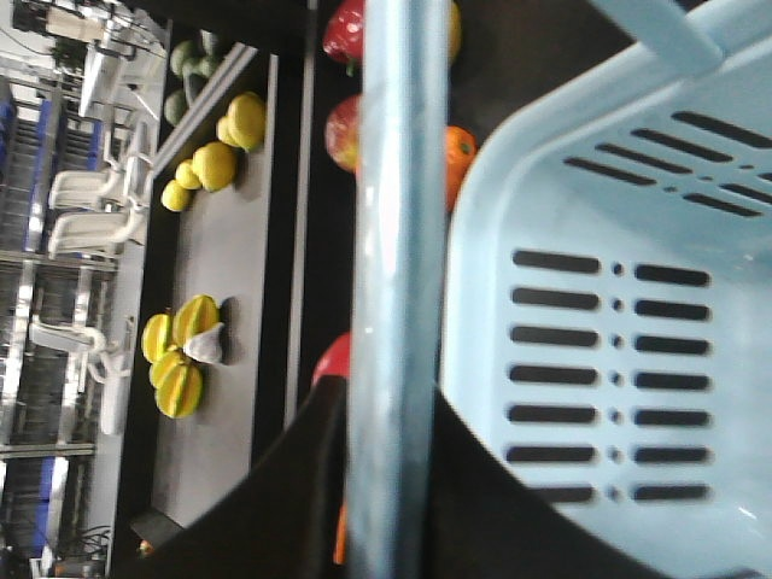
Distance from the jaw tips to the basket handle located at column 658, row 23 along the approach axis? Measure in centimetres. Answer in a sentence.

Ignoring sideways offset, the basket handle located at column 658, row 23 is ahead of the fingertips along the tool axis by 6 centimetres.

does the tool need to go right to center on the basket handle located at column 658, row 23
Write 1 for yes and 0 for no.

1

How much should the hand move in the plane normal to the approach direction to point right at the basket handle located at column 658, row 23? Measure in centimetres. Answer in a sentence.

The gripper should go 7 centimetres to the right and 7 centimetres up.

